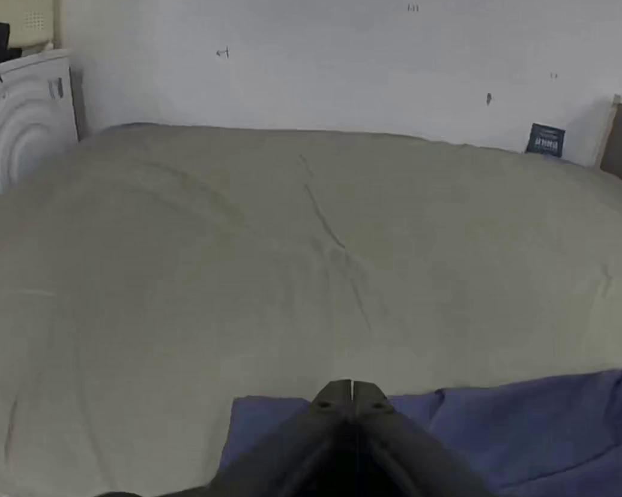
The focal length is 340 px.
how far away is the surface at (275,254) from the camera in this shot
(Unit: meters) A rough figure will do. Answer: 0.48m
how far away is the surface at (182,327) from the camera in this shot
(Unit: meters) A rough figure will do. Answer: 0.36m
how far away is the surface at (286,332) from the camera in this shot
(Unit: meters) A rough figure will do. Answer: 0.36m
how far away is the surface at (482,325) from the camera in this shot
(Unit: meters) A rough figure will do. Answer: 0.37m
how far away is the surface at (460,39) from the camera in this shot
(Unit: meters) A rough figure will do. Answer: 0.97m
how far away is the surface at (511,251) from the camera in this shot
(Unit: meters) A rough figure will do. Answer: 0.51m
